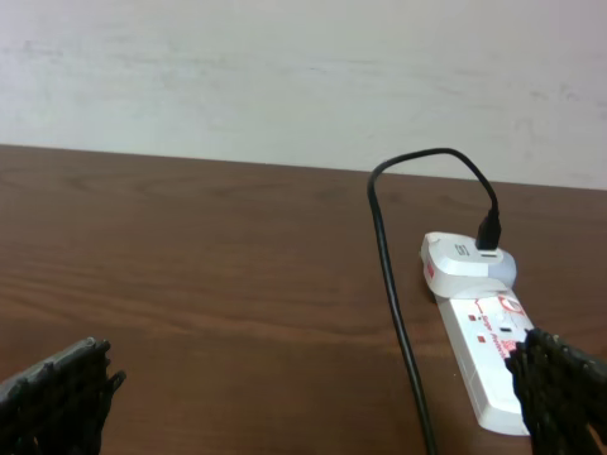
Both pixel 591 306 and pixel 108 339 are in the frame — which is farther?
pixel 591 306

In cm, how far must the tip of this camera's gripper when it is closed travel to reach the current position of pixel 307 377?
20.4

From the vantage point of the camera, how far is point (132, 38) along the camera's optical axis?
53.6 cm

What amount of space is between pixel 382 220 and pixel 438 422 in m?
0.253

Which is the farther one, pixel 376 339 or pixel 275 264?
pixel 275 264

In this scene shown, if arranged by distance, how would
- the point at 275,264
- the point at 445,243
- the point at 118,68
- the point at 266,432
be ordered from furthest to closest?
the point at 118,68
the point at 275,264
the point at 445,243
the point at 266,432

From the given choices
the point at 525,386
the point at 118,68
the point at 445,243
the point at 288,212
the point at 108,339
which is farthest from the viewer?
the point at 118,68

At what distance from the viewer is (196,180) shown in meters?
0.551

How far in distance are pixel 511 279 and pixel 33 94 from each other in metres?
0.654

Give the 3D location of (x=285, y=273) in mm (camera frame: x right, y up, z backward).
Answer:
(-17, -43, -386)

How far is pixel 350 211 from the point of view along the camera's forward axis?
49.2 centimetres

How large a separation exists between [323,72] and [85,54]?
0.323 m

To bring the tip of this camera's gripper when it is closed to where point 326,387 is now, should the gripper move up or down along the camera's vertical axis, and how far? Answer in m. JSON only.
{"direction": "down", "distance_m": 0.075}

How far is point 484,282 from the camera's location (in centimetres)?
32.9

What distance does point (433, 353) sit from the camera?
309mm

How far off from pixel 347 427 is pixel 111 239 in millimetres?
301

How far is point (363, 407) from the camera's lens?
267 millimetres

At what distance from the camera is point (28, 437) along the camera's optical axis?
66mm

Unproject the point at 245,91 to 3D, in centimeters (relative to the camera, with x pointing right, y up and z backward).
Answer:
(-7.9, 18.6, -56.0)

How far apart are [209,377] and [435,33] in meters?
0.470

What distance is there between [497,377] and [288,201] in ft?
1.022

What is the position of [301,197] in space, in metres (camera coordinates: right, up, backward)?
(-0.002, 0.037, -0.516)

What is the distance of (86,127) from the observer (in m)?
0.602

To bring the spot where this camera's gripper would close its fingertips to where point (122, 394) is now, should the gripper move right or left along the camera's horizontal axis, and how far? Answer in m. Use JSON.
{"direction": "left", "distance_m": 0.118}

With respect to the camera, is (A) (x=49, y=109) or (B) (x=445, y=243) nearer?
(B) (x=445, y=243)

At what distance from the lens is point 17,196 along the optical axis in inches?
19.32

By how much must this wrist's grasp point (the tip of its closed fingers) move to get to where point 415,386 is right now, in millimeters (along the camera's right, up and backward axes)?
(78, -75, -187)
